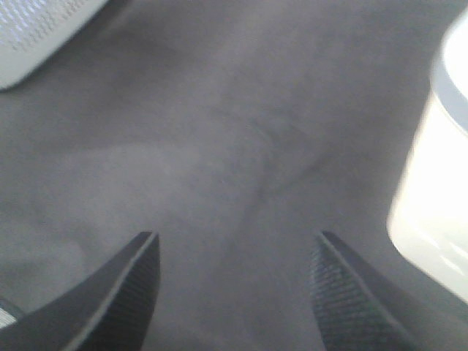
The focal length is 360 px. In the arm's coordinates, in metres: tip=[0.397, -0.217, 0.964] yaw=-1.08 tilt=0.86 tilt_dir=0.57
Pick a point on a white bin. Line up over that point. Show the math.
White bin: at (428, 219)
Where the gripper would land: (253, 323)
Error right in the picture ≈ 0.132 m
Error up in the picture ≈ 0.060 m
Picture right, in the arm's axes = (cos(yaw), sin(yaw)) = (cos(-1.08), sin(-1.08)) = (0.471, -0.882)
Picture up, in the arm's axes = (-sin(yaw), cos(yaw)) = (0.882, 0.471)
Move = error right × picture right + error up × picture up = 0.132 × (0.471, -0.882) + 0.060 × (0.882, 0.471) = (0.115, -0.088) m
Goal = tip + move = (0.397, -0.217) + (0.115, -0.088) = (0.512, -0.305) m
Distance to move = √(0.115² + (-0.088)²) = 0.145 m
Lined up before moving (within 0.02 m)? 0.145 ≥ 0.02, so no
